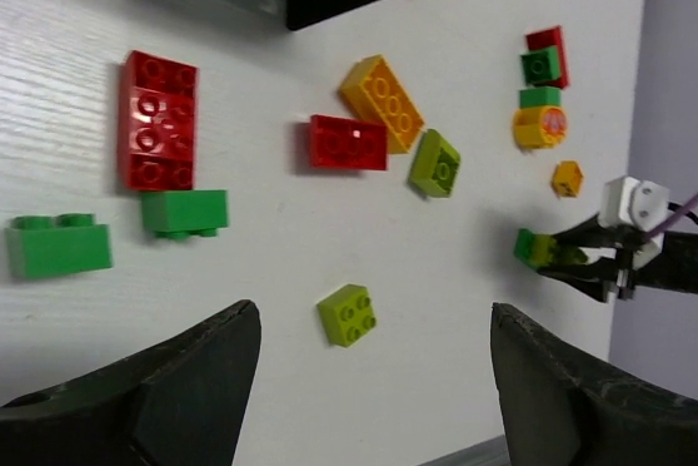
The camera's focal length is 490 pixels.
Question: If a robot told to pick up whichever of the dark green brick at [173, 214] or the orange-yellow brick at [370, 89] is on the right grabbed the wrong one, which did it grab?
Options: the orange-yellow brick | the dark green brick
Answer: the dark green brick

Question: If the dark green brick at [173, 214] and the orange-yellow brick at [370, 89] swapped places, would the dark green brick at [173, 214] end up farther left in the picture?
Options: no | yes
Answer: no

